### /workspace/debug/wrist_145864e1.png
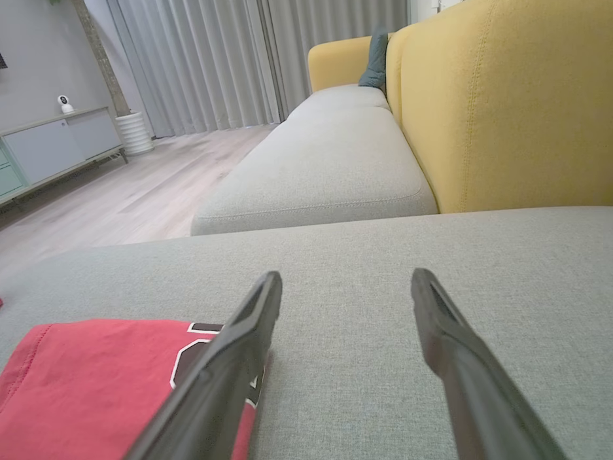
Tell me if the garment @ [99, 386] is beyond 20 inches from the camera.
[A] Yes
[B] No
[B] No
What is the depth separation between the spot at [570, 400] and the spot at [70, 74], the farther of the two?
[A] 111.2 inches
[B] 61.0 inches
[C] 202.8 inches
[A] 111.2 inches
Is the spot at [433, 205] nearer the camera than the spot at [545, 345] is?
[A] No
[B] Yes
[A] No
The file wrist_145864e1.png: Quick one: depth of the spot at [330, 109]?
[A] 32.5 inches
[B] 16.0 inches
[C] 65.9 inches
[C] 65.9 inches
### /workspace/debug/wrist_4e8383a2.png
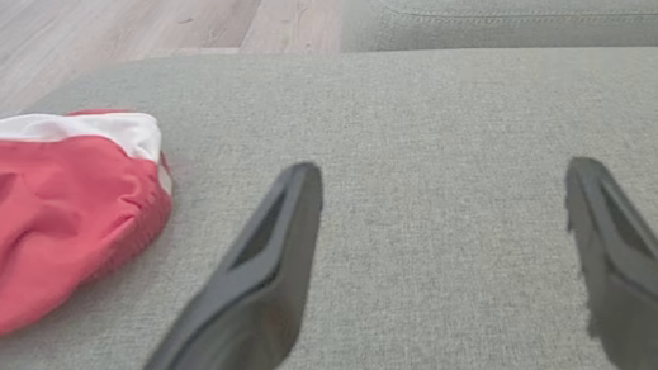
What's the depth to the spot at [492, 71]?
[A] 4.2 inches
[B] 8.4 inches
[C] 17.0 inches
[C] 17.0 inches
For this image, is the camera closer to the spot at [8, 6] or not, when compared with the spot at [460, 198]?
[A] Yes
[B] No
[B] No
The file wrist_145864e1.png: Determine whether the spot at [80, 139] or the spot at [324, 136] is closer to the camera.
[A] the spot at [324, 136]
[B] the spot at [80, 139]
[A] the spot at [324, 136]
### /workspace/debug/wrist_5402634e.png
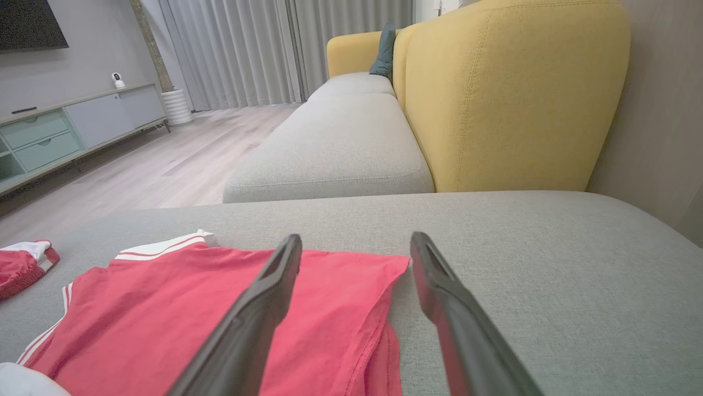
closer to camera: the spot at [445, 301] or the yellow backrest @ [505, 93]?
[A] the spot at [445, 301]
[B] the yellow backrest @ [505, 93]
[A] the spot at [445, 301]
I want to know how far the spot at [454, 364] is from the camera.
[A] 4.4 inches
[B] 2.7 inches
[B] 2.7 inches
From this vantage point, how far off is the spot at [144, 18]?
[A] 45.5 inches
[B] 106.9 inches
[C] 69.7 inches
[B] 106.9 inches
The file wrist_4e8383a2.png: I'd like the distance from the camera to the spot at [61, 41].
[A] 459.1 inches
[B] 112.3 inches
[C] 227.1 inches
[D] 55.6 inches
[D] 55.6 inches
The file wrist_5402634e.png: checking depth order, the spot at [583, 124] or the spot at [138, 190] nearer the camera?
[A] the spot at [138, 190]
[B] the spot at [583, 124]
[B] the spot at [583, 124]
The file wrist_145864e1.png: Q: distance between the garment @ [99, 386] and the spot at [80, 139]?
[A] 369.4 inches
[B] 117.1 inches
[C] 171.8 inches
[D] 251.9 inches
[B] 117.1 inches
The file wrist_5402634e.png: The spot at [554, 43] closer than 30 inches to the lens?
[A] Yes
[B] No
[A] Yes
